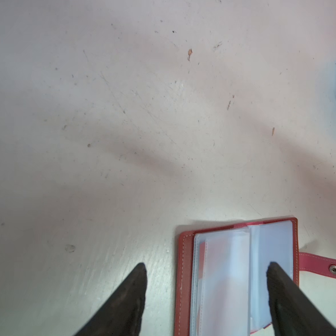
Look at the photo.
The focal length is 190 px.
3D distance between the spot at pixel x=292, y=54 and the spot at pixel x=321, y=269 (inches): 10
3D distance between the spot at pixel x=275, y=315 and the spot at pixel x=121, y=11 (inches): 8
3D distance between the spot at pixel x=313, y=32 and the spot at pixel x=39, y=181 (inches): 14
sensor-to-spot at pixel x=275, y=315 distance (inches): 3
